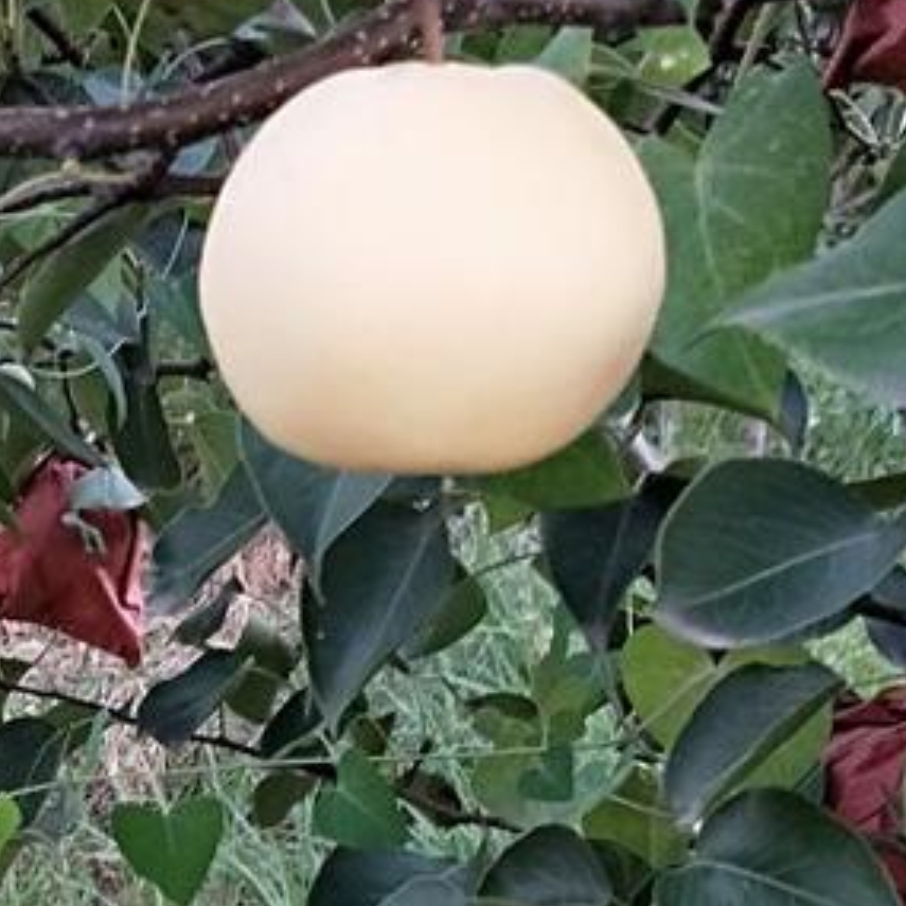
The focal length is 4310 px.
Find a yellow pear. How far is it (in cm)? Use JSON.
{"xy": [430, 268], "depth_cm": 89.5}
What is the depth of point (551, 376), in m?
0.915
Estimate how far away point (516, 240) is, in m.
0.897
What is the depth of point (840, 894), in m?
1.215
